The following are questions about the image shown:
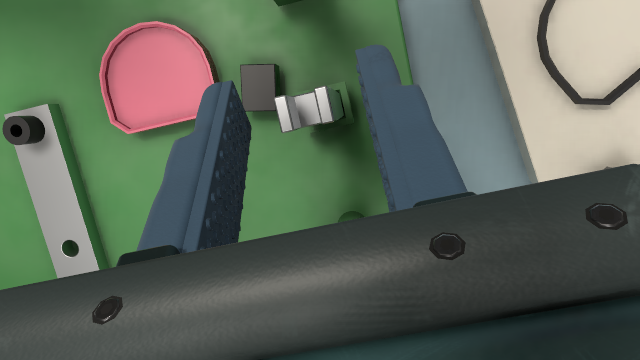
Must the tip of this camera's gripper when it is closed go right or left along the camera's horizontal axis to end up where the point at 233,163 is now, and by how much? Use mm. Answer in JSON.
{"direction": "left", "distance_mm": 18}

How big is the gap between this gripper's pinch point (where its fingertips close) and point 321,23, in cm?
10.8

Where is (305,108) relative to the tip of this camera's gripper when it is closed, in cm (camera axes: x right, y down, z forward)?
(0.1, 0.4, 1.1)

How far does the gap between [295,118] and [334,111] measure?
0.045ft

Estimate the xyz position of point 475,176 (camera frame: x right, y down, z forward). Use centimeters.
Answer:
(9.0, -0.2, 25.6)

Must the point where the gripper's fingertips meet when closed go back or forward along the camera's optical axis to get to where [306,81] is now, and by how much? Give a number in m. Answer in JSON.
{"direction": "forward", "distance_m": 0.098}

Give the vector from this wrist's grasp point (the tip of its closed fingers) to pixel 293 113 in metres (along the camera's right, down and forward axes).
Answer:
(-0.002, 0.008, 0.000)

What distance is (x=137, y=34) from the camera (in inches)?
9.60

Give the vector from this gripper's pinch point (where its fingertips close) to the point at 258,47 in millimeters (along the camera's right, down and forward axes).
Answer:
(-28, -44, 97)

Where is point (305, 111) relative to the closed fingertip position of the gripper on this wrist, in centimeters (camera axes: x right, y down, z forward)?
(0.1, 0.5, 1.2)

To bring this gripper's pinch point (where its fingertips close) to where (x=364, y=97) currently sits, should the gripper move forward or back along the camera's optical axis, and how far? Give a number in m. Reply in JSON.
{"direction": "back", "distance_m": 0.028}

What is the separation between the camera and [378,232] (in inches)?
2.55

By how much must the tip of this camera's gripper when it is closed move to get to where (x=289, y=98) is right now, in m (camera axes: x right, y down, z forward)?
(-0.004, 0.003, -0.002)

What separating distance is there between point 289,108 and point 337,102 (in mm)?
53

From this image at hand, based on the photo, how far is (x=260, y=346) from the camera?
0.182 feet

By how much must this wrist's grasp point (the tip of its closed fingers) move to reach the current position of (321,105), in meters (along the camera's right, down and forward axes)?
(0.007, 0.006, -0.007)

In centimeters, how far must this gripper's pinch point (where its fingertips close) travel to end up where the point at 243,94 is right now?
9.6

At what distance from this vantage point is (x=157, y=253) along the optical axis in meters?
0.086

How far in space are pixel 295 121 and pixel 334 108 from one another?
0.053 ft

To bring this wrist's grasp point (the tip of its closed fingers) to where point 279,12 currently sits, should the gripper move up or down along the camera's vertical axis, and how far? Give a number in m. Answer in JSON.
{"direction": "up", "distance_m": 0.062}
